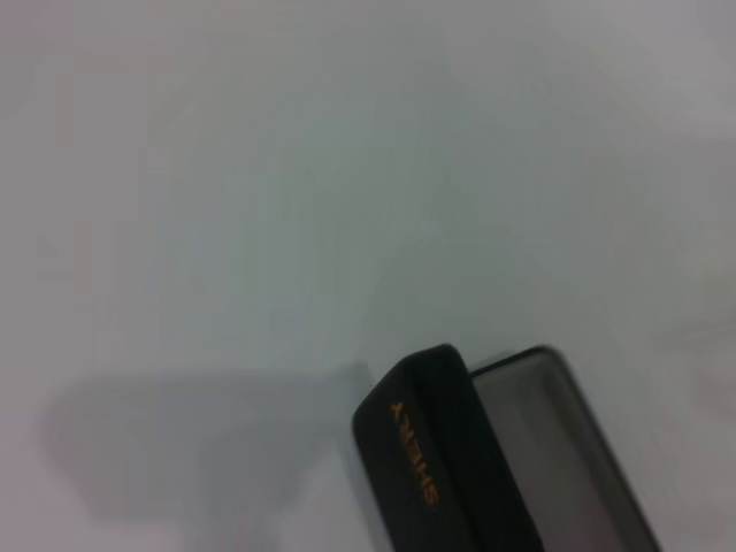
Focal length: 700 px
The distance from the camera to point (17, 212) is 30.0 centimeters.
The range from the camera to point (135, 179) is 31.1 centimeters.
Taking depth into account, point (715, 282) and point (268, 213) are 19.4 centimeters apart.
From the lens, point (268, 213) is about 30.7 centimeters away.
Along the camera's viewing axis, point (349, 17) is 34.8 centimeters out.
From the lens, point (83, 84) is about 32.4 centimeters away.
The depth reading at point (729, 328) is 29.5 centimeters.
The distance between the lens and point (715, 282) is 30.0 centimeters.
